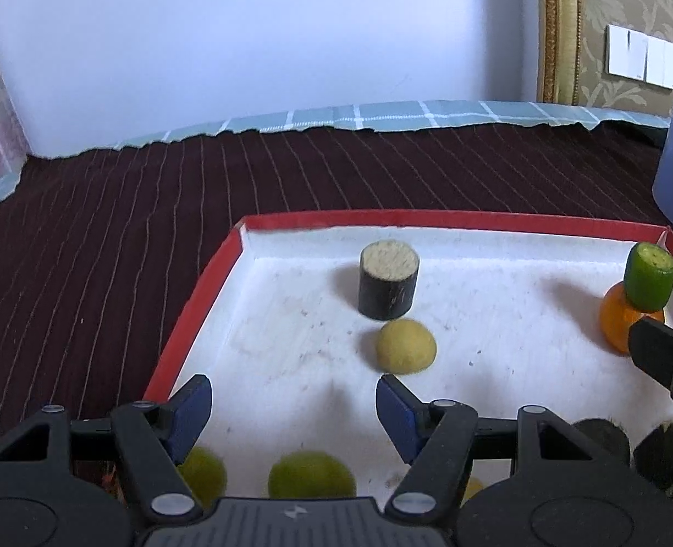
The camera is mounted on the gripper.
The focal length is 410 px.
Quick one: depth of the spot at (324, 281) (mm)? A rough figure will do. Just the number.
258
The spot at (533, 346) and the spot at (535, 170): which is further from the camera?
spot at (535, 170)
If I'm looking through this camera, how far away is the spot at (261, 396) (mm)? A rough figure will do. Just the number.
199
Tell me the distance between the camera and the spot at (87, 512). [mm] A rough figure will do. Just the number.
48
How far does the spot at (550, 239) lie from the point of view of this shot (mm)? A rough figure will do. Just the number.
246
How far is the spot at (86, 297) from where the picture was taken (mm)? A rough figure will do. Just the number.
269
